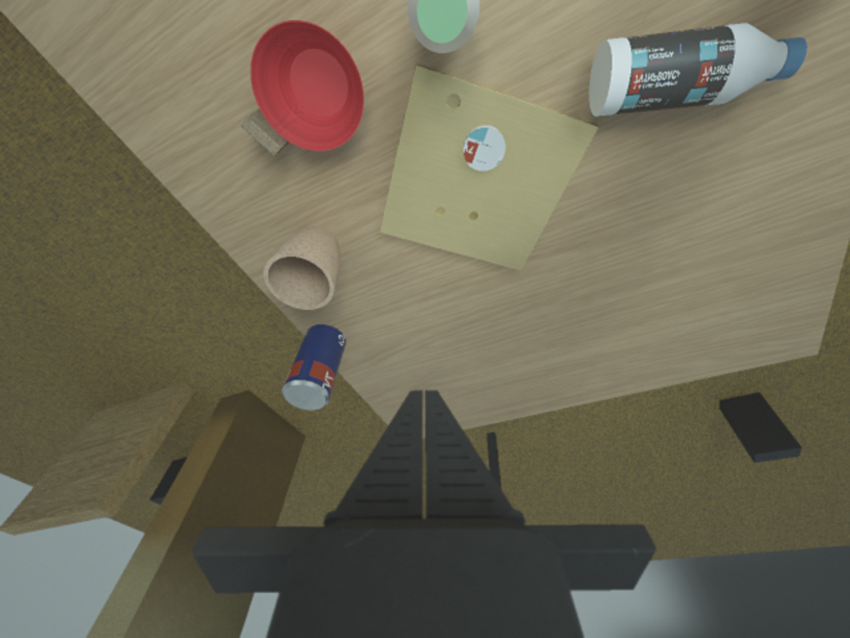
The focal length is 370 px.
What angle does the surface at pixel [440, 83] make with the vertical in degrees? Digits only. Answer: 89
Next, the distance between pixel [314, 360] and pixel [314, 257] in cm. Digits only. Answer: 17.9
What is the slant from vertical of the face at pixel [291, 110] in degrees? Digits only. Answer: 30
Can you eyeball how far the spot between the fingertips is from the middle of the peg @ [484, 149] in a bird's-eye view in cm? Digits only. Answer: 4.9
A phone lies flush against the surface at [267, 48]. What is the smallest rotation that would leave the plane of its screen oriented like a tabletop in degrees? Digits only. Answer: 60
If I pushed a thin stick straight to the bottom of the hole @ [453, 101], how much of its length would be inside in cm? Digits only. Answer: 0.6
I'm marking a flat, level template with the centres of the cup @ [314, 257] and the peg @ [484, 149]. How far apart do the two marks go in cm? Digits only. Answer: 24.2
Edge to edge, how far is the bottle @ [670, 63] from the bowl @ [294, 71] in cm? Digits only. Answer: 21.3
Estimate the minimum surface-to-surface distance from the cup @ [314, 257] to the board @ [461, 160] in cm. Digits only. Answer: 5.7
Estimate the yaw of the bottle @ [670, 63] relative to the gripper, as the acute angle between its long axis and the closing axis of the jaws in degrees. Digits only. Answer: 6
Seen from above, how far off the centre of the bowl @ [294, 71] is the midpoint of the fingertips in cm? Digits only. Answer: 13.0
